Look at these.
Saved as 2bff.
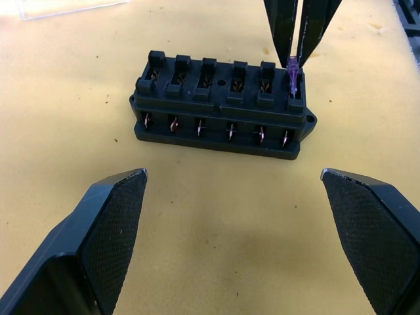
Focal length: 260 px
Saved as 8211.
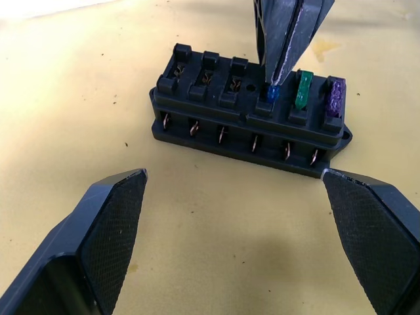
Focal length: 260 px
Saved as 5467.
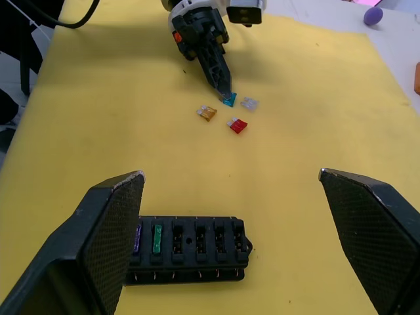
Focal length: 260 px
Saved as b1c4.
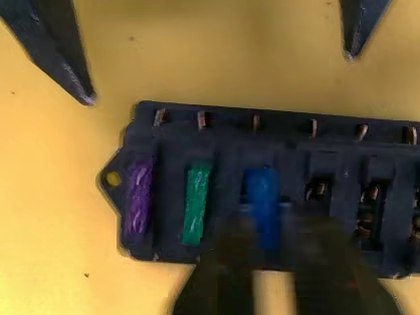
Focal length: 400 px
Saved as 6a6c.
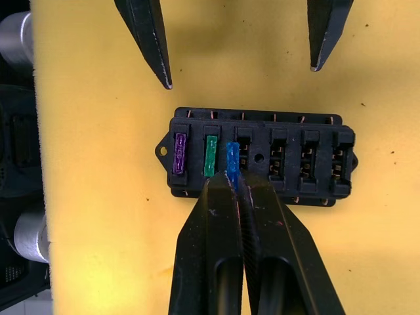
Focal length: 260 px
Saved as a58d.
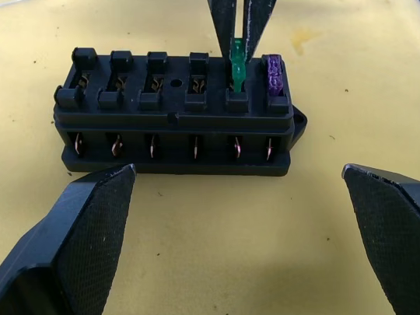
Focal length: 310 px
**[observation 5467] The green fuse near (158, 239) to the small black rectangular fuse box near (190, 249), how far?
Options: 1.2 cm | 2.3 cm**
2.3 cm

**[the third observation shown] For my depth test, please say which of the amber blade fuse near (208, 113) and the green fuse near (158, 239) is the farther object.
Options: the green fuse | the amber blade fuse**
the amber blade fuse

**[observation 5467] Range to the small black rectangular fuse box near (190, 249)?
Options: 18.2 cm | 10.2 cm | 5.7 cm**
18.2 cm

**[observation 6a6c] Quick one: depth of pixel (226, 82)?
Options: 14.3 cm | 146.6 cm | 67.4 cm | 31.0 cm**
14.3 cm

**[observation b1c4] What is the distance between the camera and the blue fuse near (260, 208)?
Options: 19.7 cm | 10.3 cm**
10.3 cm

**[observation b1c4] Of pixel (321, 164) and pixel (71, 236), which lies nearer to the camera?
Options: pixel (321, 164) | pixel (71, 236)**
pixel (321, 164)

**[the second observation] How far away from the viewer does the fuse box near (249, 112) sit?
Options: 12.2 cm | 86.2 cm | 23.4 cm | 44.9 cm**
12.2 cm

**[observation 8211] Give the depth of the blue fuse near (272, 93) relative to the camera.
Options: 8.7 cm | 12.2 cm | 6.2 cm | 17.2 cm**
12.2 cm

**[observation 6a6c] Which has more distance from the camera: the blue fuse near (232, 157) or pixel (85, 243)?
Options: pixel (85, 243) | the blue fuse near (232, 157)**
pixel (85, 243)

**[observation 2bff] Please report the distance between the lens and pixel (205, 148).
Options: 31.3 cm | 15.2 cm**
15.2 cm

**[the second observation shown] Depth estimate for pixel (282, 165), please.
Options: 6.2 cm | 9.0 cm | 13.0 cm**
13.0 cm

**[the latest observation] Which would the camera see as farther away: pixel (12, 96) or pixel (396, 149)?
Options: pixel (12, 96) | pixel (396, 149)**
pixel (12, 96)

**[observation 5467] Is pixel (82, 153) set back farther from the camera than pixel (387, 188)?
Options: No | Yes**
Yes

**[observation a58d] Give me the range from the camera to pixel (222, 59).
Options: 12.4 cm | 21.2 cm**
12.4 cm

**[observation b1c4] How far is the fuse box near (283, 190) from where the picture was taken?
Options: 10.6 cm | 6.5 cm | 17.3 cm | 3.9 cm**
10.6 cm

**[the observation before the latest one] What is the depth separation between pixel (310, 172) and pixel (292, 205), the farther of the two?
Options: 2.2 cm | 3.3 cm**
2.2 cm

